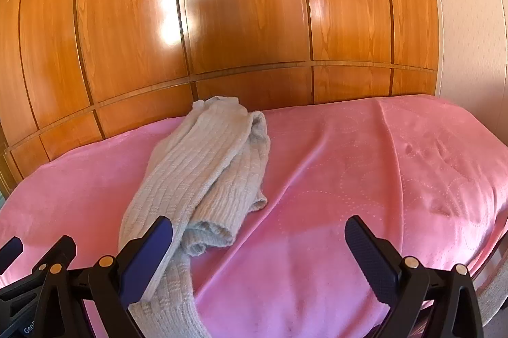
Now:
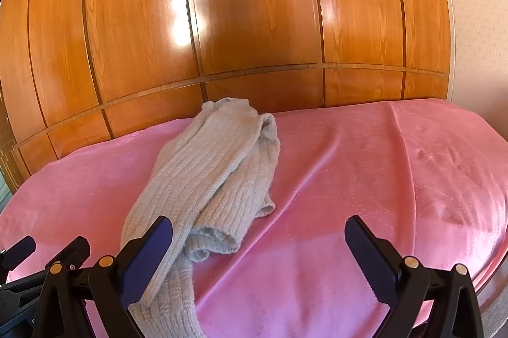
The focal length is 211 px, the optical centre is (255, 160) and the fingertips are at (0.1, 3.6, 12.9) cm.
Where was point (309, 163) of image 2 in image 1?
[299, 159]
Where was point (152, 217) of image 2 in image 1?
[148, 215]
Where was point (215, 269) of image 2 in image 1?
[212, 262]
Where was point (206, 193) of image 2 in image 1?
[200, 190]
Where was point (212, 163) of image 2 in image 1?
[205, 161]
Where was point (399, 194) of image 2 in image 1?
[387, 187]
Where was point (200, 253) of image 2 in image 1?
[197, 247]
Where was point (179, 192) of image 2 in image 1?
[174, 190]
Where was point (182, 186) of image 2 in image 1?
[177, 184]
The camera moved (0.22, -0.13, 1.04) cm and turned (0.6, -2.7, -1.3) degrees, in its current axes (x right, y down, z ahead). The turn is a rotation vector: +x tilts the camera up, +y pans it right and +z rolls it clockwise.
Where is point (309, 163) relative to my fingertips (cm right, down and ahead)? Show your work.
Same point in image 1: (299, 159)
Lens distortion: small
With the camera's turn undone = (299, 159) rotated by (-0.6, 2.7, 1.3) degrees = (309, 162)
Parallax in y = 162 − 163 = -1 px, too small to triangulate
Estimated depth ≈ 37.2 cm
Right of the camera ≈ 9.8 cm
Down from the camera ≈ 0.6 cm
From the fingertips = (right, down, depth) − fingertips = (9.8, 0.6, 37.2) − (0.1, 3.6, 12.9) = (9.7, -3.0, 24.3) cm
Between the fingers? no
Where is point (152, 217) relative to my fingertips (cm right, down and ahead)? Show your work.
Same point in image 1: (148, 215)
Lens distortion: too large to triangulate
Estimated depth ≈ 23.9 cm
Right of the camera ≈ -13.1 cm
Down from the camera ≈ 7.3 cm
From the fingertips = (right, down, depth) − fingertips = (-13.1, 7.3, 23.9) − (0.1, 3.6, 12.9) = (-13.2, 3.7, 11.0) cm
Between the fingers? no
